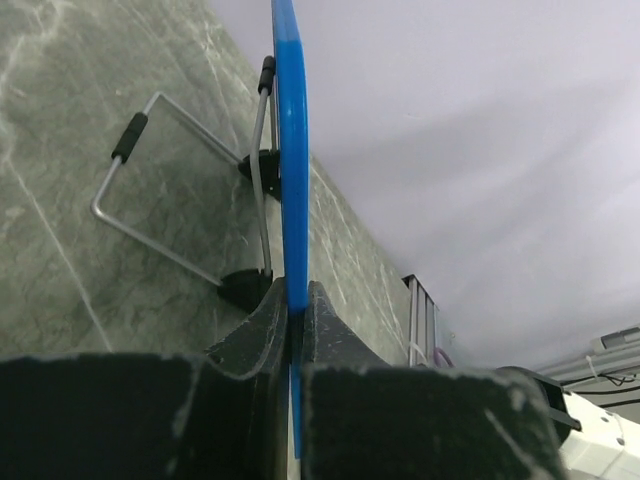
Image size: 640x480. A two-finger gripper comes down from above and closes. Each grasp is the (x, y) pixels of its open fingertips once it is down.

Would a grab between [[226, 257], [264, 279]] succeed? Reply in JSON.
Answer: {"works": true}

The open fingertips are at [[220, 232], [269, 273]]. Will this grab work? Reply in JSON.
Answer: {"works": true}

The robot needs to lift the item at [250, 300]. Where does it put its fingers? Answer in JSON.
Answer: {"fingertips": [[240, 316], [250, 229]]}

